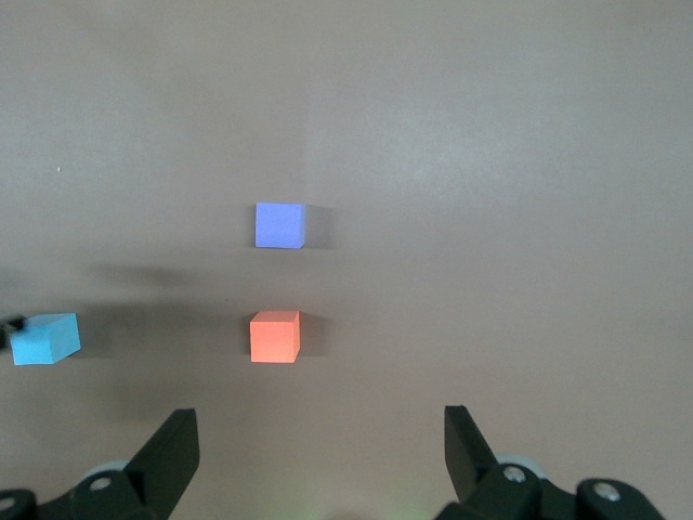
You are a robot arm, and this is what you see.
Point to the orange block, then give the depth in millimetres.
Answer: (273,337), 591 millimeters
Locate the purple block with one point.
Answer: (279,226)
Point to a blue block, then give the depth in millimetres.
Answer: (47,339), 598 millimeters
How do point (304,458) and point (226,89) compare, which is closer to the camera?
Answer: Point (226,89).
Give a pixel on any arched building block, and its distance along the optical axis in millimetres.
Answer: No arched building block in this image.
